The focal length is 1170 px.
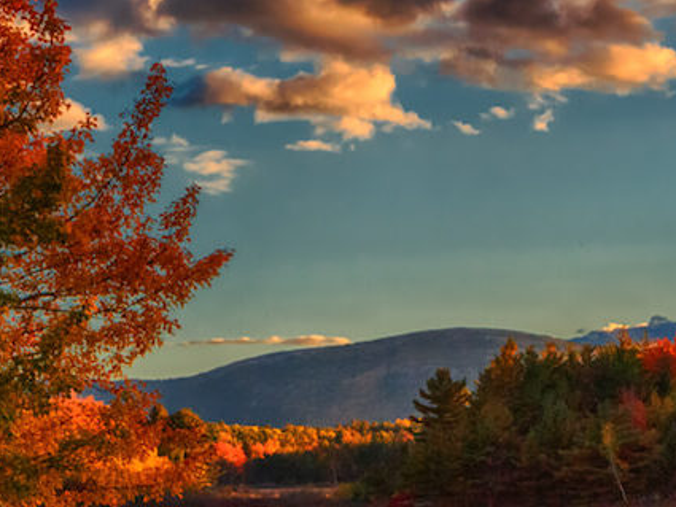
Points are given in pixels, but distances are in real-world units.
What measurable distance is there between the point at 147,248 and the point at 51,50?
3.36 m

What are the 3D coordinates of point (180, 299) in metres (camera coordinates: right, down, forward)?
(-2.39, 0.70, 17.69)

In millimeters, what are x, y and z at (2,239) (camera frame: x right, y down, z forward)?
(-4558, -192, 15867)

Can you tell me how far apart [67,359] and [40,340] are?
31.3 inches

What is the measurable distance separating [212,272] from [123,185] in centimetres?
198

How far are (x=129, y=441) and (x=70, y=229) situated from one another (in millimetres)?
3272

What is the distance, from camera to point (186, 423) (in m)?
18.6

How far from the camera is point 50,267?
56.5 ft

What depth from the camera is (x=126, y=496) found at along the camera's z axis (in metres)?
17.7

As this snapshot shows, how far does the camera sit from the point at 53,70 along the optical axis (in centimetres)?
1771

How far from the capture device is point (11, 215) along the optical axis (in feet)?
52.3

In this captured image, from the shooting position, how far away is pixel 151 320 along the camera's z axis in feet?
57.2

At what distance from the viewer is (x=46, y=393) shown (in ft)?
53.4

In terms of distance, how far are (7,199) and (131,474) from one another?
4.51 m

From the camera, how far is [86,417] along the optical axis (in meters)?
17.7

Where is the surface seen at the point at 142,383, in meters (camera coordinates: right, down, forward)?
(-3.07, 2.05, 18.23)

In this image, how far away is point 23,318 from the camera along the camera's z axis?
17.1 m

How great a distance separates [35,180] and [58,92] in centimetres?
206
